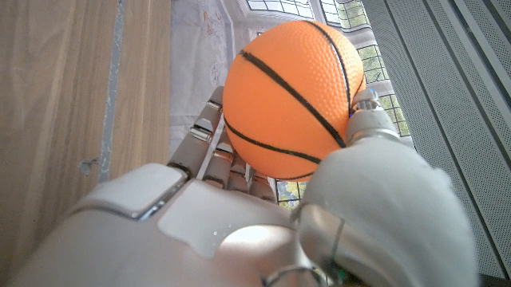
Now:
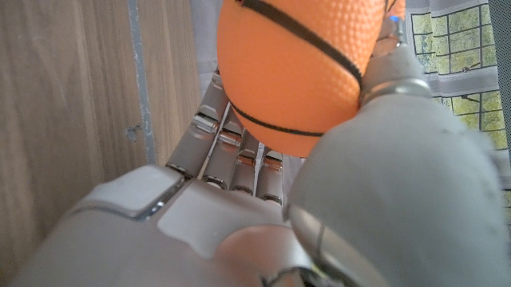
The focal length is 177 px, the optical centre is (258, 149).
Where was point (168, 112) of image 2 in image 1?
[130, 153]
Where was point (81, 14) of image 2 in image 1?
[64, 59]
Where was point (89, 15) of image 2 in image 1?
[72, 61]
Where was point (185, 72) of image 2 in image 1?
[156, 121]
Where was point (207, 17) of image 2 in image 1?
[184, 81]
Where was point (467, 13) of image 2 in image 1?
[383, 99]
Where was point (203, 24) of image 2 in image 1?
[179, 86]
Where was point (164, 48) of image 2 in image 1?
[138, 98]
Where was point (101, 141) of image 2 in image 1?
[49, 168]
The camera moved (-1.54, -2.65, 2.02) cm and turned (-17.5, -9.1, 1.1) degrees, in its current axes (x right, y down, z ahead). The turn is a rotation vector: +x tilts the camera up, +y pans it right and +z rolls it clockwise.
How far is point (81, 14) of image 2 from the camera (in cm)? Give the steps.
Same point in image 1: (64, 59)
Lens distortion: small, but non-square pixels can throw off triangulation
Depth ≈ 15.6 cm
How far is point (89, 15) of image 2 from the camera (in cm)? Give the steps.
Same point in image 1: (72, 61)
Lens distortion: small, but non-square pixels can throw off triangulation
Depth ≈ 16.5 cm
